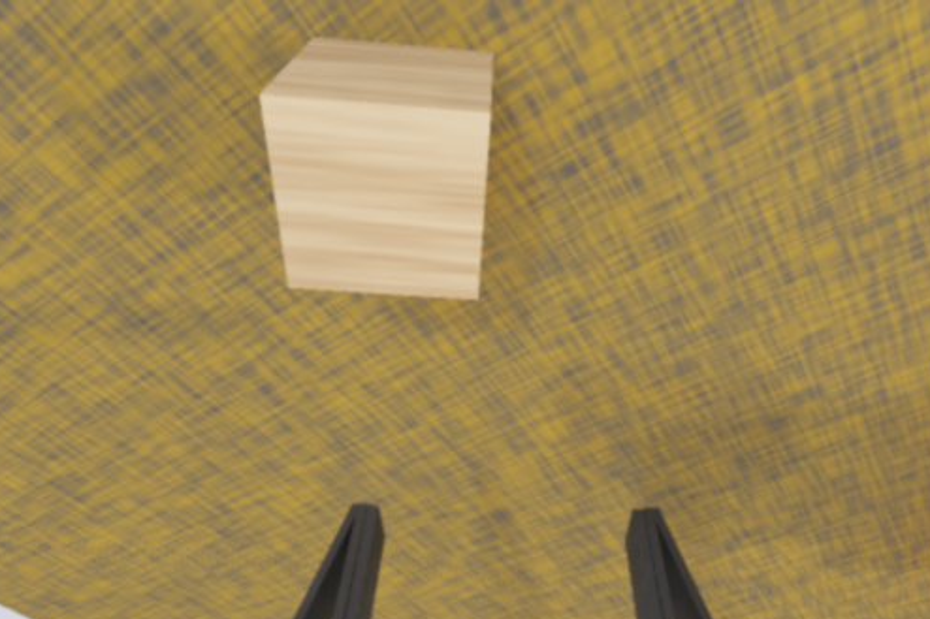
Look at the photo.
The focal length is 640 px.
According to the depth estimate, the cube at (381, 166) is 10.5 cm from the camera.
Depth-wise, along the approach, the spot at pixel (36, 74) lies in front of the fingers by 6.3 cm.
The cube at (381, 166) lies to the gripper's left.
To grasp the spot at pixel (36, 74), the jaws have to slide left.
